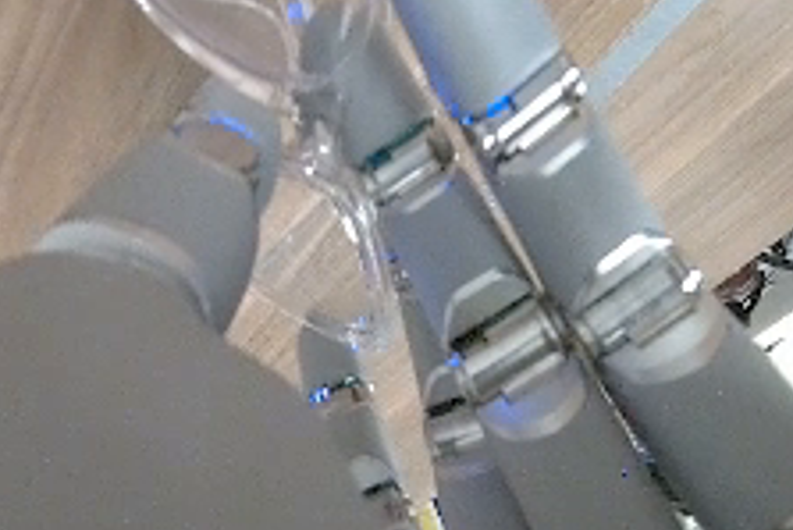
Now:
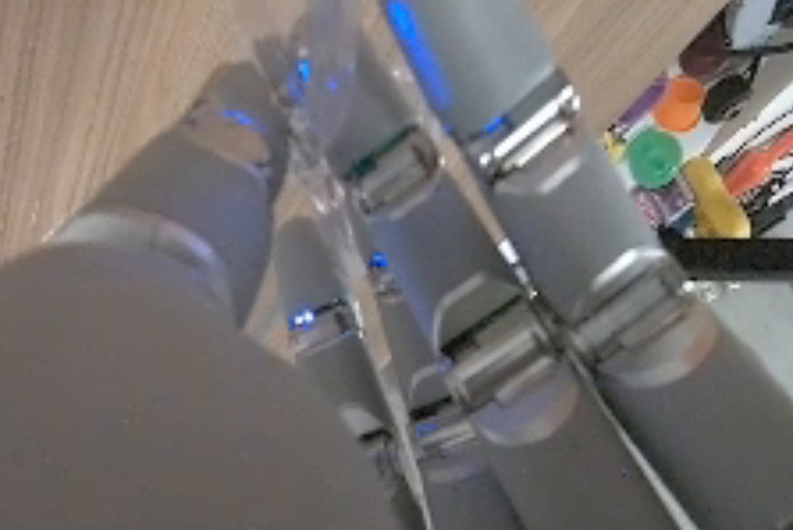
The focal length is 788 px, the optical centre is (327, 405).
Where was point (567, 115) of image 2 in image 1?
moved
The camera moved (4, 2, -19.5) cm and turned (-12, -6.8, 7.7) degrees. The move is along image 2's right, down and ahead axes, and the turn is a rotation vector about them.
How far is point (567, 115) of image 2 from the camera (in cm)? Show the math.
Match in image 1: it moved, so can't triangulate
Estimated depth ≈ 10.6 cm
